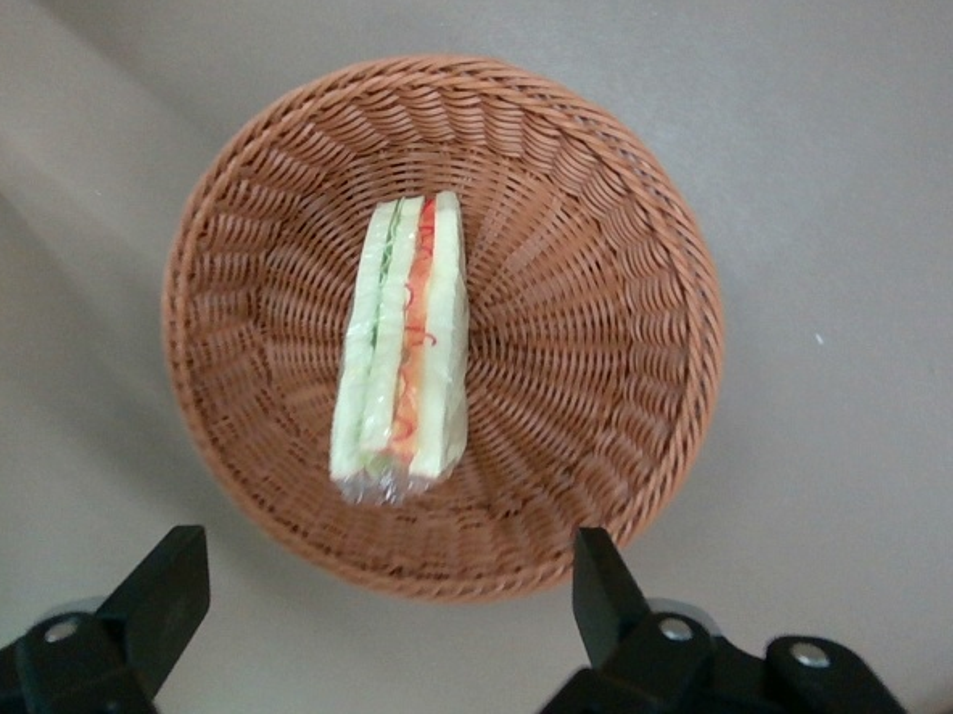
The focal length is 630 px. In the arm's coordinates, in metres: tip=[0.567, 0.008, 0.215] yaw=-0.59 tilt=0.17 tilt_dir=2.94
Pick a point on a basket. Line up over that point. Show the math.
Basket: at (593, 375)
Spot straight below the gripper: (454, 396)
Gap right in the image ≈ 0.066 m
Gap up in the image ≈ -0.015 m (measured in the arm's xy plane; from this camera angle, the point appears above the landing spot)
Image right, in the arm's axes = (cos(yaw), sin(yaw)) = (cos(-0.59), sin(-0.59)) = (0.831, -0.556)
Image up, in the arm's axes = (-sin(yaw), cos(yaw)) = (0.556, 0.831)
Move = gap right × image right + gap up × image up = 0.066 × (0.831, -0.556) + (-0.015) × (0.556, 0.831) = (0.047, -0.049) m
New position = tip + move = (0.567, 0.008) + (0.047, -0.049) = (0.614, -0.041) m
Length of the move = √(0.047² + (-0.049)²) = 0.068 m
Lined up before the move (within 0.02 m)? 0.068 ≥ 0.02, so no
